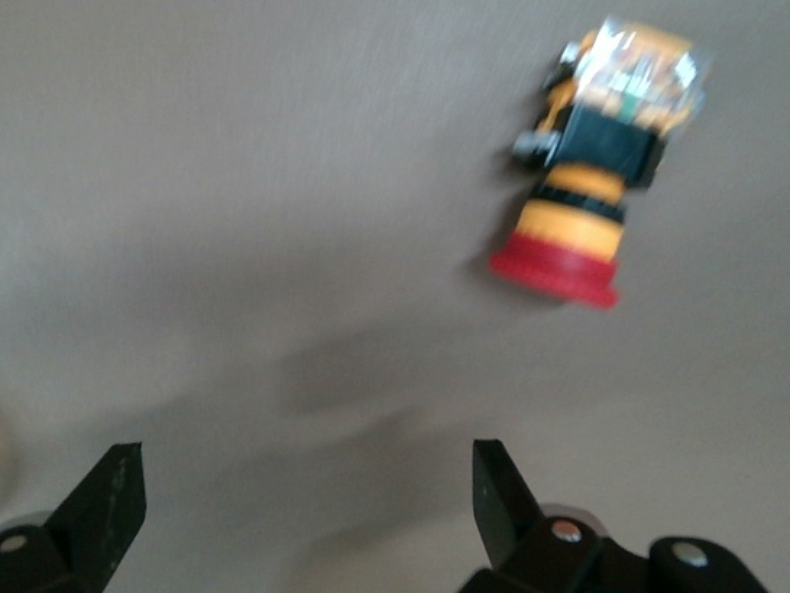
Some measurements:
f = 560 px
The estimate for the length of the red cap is 32mm.
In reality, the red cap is 13mm wide.
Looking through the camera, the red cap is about 154mm away.
